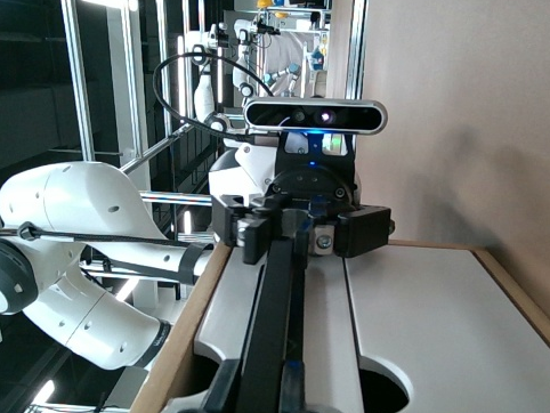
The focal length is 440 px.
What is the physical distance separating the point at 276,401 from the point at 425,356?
3.67 inches

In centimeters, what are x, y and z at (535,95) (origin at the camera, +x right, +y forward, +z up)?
(17.2, 28.6, 7.3)

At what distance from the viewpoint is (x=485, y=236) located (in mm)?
350

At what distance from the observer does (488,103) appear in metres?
0.36

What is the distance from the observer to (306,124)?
334mm

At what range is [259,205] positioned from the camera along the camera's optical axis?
29.1cm

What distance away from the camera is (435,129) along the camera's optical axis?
516 mm

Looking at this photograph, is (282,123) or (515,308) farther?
(282,123)

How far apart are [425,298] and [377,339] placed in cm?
5.4

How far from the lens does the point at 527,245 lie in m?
0.28

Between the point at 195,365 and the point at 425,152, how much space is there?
442 mm

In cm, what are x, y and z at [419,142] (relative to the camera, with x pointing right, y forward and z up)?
(19.3, 58.6, 8.6)

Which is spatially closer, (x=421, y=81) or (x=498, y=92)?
(x=498, y=92)

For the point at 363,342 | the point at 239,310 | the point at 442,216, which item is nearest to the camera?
the point at 363,342

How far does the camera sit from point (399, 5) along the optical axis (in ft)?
2.57

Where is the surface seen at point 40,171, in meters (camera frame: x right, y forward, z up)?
(-0.263, 0.506, 0.039)

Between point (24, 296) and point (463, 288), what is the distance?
464 millimetres

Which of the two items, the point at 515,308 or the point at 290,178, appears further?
the point at 290,178

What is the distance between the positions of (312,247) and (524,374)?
0.13 meters

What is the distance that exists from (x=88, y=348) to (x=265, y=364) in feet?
1.79

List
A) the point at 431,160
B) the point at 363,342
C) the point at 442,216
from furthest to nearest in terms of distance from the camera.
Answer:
the point at 431,160 > the point at 442,216 > the point at 363,342

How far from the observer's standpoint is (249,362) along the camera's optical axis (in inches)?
5.95

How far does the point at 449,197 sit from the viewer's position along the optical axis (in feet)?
1.46
